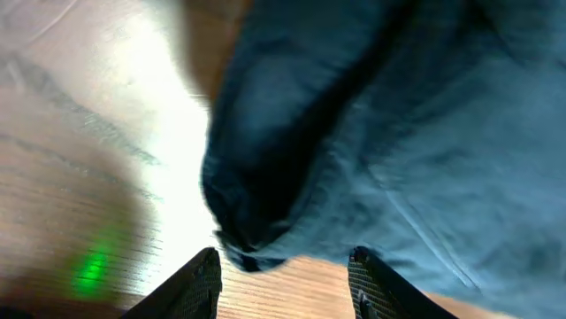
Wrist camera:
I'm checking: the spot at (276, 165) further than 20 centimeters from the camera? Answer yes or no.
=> No.
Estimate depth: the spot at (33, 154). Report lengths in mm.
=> 104 millimeters.
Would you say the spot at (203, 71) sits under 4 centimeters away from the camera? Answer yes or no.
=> No.
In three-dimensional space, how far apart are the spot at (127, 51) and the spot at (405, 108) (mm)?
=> 97 millimeters.
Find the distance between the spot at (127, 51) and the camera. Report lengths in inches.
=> 3.5 inches.
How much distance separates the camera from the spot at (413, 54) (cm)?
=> 9.7 centimeters.
